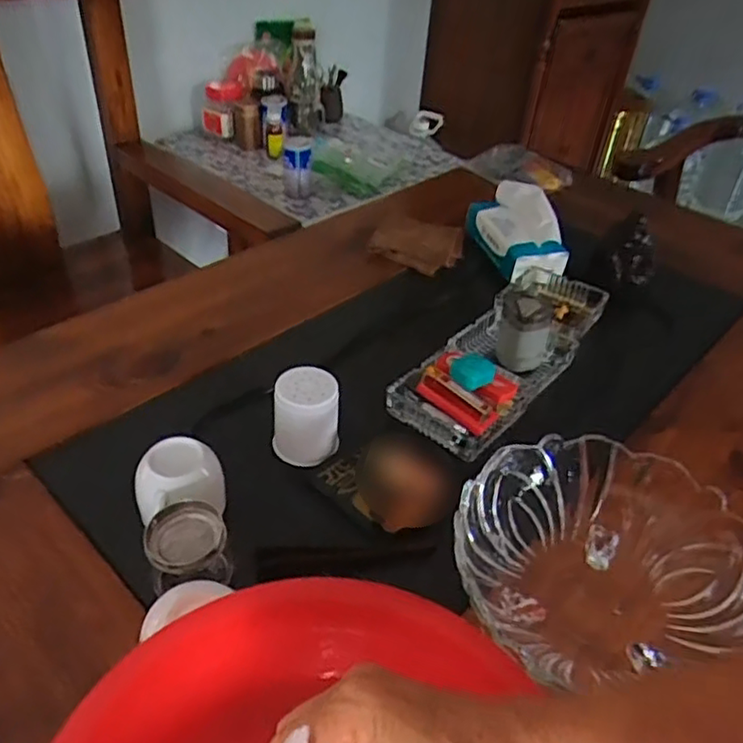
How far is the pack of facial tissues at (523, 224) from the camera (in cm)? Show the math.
Endpoints: (465, 230), (560, 230)
Actual span ≈ 14.3 cm
Apparent span = 560 - 465 = 95 px
Focal length ≈ 650 px
Depth = focal length × actual span / apparent span = 650 × 14.3 / 95 = 97.8 cm
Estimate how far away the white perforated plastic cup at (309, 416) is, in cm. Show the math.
Endpoints: (306, 365), (304, 468)
Actual span ≈ 10.4 cm
Apparent span = √((306 - 304)² + (468 - 365)²) = 103 px
Depth = focal length × actual span / apparent span = 650 × 10.4 / 103 = 65.6 cm
